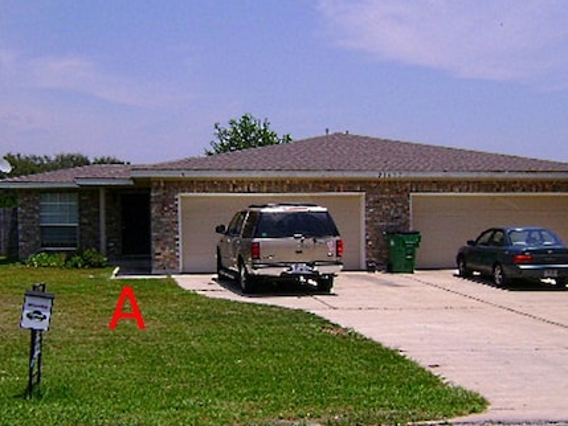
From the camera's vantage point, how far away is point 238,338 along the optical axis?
11.7m

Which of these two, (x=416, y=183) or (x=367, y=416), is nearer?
(x=367, y=416)

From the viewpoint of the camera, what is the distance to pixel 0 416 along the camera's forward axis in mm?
7441

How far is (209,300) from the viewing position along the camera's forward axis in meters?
16.0

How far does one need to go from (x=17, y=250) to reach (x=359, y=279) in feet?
48.9

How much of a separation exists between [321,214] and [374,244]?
6.12 m

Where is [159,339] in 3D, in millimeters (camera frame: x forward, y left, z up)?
(11642, 1683, -1716)

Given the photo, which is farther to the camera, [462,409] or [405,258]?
[405,258]

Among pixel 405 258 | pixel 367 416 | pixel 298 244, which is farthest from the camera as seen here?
pixel 405 258

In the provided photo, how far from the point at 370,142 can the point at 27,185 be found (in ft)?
35.8

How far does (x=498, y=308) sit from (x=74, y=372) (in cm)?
867

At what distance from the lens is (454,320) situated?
45.4ft

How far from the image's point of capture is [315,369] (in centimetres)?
949

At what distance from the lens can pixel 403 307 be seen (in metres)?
15.6

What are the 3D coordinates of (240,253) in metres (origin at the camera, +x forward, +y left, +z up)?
(18.16, 0.92, -0.86)

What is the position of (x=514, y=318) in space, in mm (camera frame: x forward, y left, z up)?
(14193, -3902, -1783)

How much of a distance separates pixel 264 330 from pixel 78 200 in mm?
16345

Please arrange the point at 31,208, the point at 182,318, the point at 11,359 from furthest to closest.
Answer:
the point at 31,208 → the point at 182,318 → the point at 11,359

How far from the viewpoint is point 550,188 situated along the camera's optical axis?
24.1 meters

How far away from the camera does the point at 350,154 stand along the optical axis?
25.3 metres

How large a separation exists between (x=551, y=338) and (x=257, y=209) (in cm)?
732

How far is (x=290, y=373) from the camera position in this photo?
365 inches

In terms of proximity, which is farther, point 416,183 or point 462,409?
point 416,183
